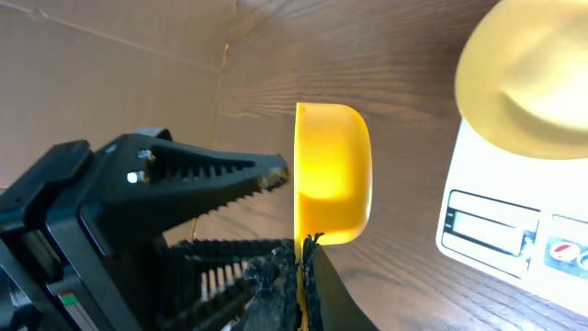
- If you stood beside the camera facing the same way as the lens, which side is the scale located at x=513, y=229 on, left or right?
1: left
2: right
- 2
- Which way does the scale located at x=513, y=229 travel if it's shoved outward, away from the photo's middle, left or right?
1: left
2: right
- 2
